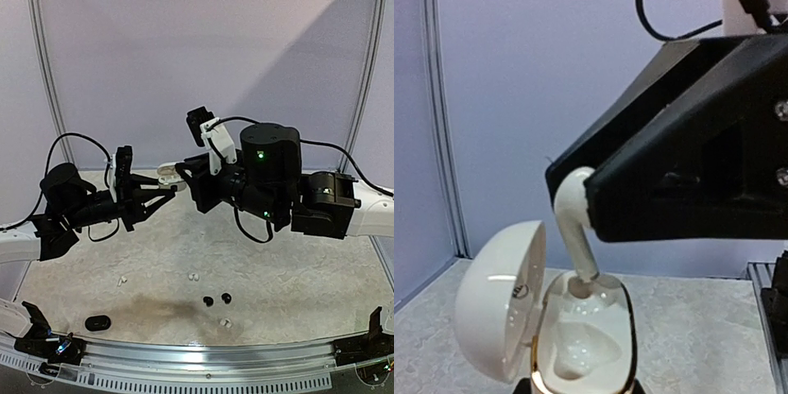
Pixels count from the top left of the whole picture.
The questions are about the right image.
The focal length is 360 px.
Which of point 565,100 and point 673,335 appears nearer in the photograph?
point 673,335

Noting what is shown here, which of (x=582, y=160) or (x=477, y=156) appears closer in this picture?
(x=582, y=160)

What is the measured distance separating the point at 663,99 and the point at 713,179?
0.031 meters

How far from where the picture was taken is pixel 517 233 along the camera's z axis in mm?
88

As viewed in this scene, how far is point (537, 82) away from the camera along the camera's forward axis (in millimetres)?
760

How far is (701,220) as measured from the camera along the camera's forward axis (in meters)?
0.094

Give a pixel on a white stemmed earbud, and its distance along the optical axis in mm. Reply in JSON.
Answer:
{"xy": [574, 224], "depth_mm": 91}

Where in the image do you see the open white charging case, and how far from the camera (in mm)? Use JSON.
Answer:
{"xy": [580, 383], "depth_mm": 63}

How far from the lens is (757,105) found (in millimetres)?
84

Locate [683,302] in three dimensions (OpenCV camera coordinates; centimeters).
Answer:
(17.7, 19.9, 65.5)

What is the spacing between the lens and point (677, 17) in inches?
25.43

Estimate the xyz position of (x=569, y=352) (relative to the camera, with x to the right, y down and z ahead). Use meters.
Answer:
(-0.004, 0.033, 0.071)

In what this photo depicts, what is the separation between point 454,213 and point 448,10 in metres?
0.525

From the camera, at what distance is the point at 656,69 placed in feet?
0.397

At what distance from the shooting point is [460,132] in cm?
84.9

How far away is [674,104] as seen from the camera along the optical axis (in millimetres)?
90

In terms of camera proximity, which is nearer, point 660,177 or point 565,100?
point 660,177

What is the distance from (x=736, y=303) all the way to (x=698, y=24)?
544mm

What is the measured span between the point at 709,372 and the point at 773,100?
49.5cm
